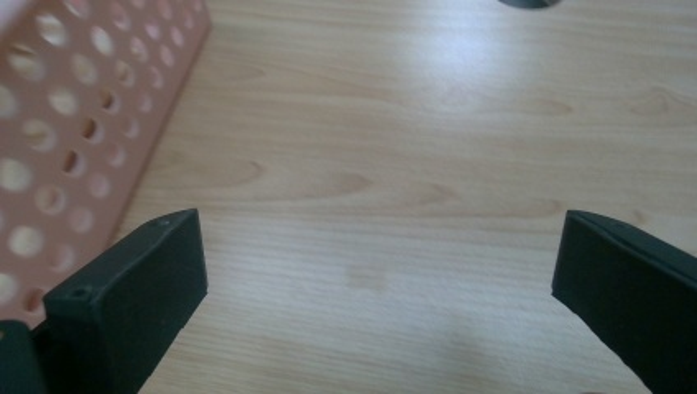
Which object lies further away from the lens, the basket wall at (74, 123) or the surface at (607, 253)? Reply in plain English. Comparing how far the basket wall at (74, 123) and the surface at (607, 253) are from the camera, the farther is the basket wall at (74, 123).
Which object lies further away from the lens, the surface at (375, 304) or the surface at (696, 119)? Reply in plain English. Comparing how far the surface at (375, 304) and the surface at (696, 119) are from the camera, the farther is the surface at (696, 119).
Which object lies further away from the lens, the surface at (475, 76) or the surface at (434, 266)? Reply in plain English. Comparing how far the surface at (475, 76) and the surface at (434, 266) are from the camera, the farther is the surface at (475, 76).
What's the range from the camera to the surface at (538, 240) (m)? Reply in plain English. The surface at (538, 240) lies at roughly 0.147 m from the camera.
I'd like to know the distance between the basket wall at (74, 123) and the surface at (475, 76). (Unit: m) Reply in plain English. The 3D distance between the basket wall at (74, 123) and the surface at (475, 76) comes to 0.182 m.
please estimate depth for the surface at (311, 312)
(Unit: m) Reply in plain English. The estimated depth of the surface at (311, 312) from the camera is 0.136 m.
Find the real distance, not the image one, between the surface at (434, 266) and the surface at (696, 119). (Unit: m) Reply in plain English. Going straight from the surface at (434, 266) to the surface at (696, 119) covers 0.153 m.
